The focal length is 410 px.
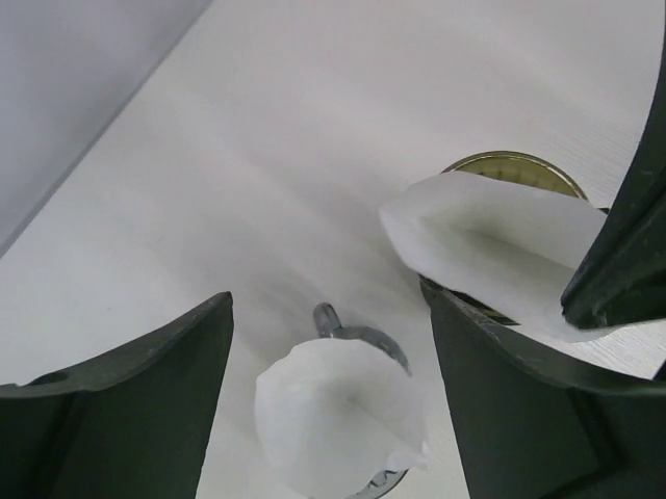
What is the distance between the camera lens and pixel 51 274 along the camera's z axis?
530mm

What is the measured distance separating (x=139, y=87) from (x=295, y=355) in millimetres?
495

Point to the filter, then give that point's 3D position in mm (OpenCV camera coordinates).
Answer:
(489, 244), at (90, -5, 239)

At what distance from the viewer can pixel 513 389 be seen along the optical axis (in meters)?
0.083

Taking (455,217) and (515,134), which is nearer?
(455,217)

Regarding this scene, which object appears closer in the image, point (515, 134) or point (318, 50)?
point (515, 134)

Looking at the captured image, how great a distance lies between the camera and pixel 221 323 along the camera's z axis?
0.443 feet

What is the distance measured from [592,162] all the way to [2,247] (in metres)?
0.758

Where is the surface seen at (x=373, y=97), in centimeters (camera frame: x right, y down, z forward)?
(4.5, -19.2, 49.9)

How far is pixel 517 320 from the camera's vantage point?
221 mm

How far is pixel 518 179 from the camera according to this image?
260 millimetres

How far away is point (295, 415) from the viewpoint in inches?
11.40

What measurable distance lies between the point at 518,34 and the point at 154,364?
1.808 ft

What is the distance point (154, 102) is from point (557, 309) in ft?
1.820

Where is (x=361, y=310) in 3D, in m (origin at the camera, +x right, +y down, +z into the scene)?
(0.028, 0.064, 0.452)

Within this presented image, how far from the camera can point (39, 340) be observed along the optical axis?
0.514m

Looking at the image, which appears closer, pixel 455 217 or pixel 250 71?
pixel 455 217

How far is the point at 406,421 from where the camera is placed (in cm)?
26.8
